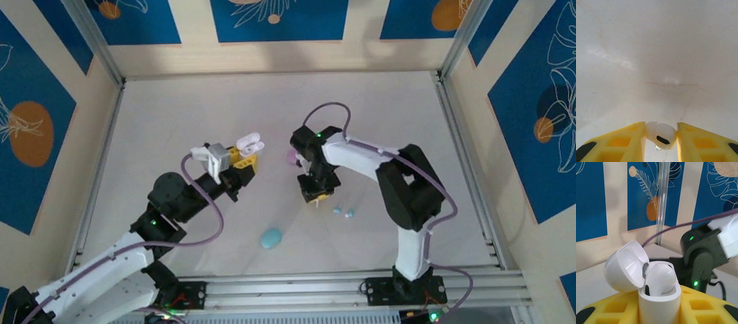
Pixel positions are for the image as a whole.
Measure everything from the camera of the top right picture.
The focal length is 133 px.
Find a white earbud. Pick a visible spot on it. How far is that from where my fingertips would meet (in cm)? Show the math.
Where the fingertips would meet: at (661, 128), depth ≈ 9.4 cm
White earbud: at (659, 133), depth ≈ 8.0 cm
Forward = object depth - fingertip depth = 8.0 - 9.4 = -1.4 cm
Right of the fingertips ≈ -0.1 cm
Down from the fingertips ≈ -0.2 cm
Straight-line distance = √(forward² + right² + down²) = √((-1.4)² + (-0.1)² + (-0.2)²) = 1.4 cm
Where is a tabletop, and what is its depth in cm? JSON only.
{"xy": [660, 50], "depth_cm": 8.3}
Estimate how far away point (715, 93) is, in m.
0.095
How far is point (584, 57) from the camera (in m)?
0.092
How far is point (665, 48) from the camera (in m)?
0.082
